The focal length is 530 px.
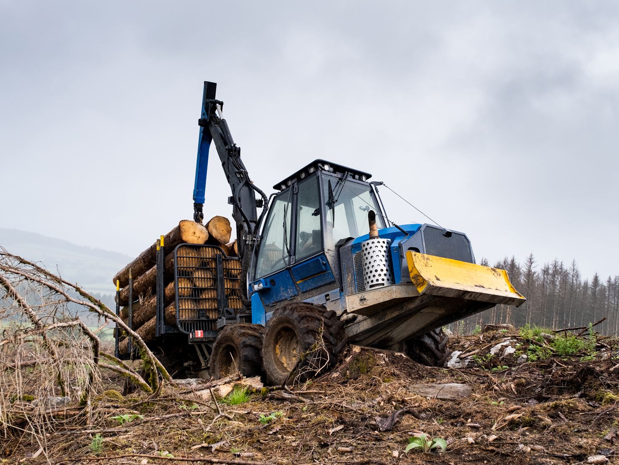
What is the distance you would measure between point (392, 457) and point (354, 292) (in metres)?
2.88

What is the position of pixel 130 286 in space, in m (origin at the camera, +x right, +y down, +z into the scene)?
(-3.52, 1.06, 10.61)

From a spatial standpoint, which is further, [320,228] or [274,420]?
[320,228]

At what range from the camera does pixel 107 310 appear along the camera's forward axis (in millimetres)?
4552

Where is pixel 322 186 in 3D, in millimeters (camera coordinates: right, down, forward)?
(178, -602, 7010)

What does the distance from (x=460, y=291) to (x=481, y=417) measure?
1.70 metres

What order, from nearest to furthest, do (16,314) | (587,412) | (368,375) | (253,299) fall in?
(16,314), (587,412), (368,375), (253,299)

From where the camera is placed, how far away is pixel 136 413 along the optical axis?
190 inches

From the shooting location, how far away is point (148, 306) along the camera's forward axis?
9956mm

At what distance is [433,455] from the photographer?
3.58 meters

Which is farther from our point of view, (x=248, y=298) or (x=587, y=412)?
(x=248, y=298)

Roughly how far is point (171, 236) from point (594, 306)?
52.6 m

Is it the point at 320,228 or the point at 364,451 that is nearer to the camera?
the point at 364,451

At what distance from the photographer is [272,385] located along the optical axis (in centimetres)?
695

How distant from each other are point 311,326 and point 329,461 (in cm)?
286

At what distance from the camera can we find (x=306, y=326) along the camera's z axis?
6.39m

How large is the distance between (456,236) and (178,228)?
5.13 meters

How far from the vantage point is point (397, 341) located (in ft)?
23.2

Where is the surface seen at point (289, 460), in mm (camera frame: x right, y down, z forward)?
(-135, 1552, 3616)

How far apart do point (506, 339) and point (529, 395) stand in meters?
3.98

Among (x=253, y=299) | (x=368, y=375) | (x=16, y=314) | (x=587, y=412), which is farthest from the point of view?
(x=253, y=299)

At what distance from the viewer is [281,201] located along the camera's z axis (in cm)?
785

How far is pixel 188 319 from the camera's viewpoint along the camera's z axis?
9.08 m
